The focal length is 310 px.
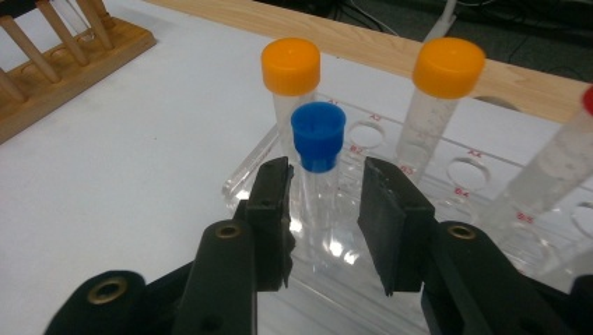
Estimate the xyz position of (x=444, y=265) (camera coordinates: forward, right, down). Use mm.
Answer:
(63, 31, 21)

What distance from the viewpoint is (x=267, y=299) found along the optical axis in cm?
17.1

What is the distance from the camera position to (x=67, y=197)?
0.219m

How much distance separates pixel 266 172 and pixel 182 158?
16.6 centimetres

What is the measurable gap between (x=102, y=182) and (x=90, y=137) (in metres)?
0.054

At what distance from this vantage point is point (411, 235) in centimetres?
7.4

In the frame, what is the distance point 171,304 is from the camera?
0.064m

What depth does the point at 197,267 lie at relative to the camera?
0.192ft

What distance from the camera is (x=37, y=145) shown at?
0.251m

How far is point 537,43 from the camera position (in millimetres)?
1331

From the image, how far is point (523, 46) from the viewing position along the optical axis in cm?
132.7

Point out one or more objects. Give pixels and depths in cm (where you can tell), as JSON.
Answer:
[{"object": "upright blue-capped tube", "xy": [318, 158], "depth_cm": 8.4}, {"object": "clear rack", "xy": [350, 200]}]

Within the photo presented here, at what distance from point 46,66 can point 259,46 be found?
0.632 feet

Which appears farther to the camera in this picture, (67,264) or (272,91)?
(67,264)

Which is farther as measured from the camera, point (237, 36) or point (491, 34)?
point (491, 34)

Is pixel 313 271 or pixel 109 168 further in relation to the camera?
pixel 109 168

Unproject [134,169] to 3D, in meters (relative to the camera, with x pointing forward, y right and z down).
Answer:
(0.232, -0.123, 0.002)

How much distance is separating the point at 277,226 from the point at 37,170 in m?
0.256
